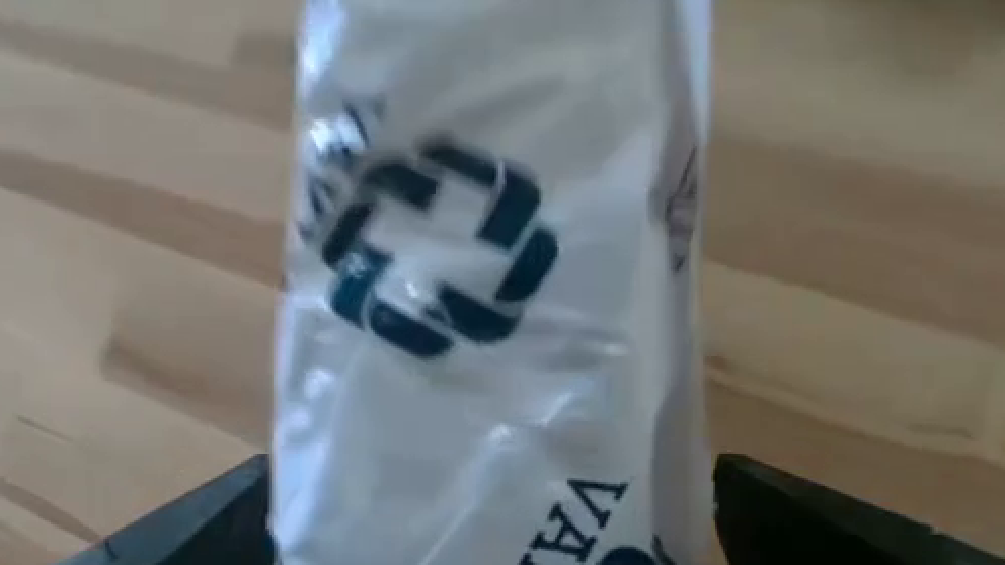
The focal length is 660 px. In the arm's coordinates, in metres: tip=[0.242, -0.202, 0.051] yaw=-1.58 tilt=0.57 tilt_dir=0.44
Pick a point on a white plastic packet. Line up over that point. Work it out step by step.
White plastic packet: pixel (487, 365)
Going straight down, the gripper lands at: (511, 479)
Offset right in the picture ~ 0.005 m (measured in the arm's xy plane; from this camera angle, the point appears left of the landing spot)
Offset up in the picture ~ 0.012 m
Picture right, in the arm's axes = (cos(yaw), sin(yaw)) = (cos(-1.58), sin(-1.58)) = (-0.009, -1.000)
Picture up, in the arm's axes = (-sin(yaw), cos(yaw)) = (1.000, -0.009)
Move = offset right * picture right + offset up * picture up = 0.005 * (-0.009, -1.000) + 0.012 * (1.000, -0.009) = (0.012, -0.005) m
Goal = tip + move = (0.242, -0.202) + (0.012, -0.005) = (0.254, -0.207) m
Length of the move = sqrt(0.012**2 + (-0.005)**2) = 0.013 m
Lined up before moving (within 0.02 m)? 0.013 < 0.02, so yes
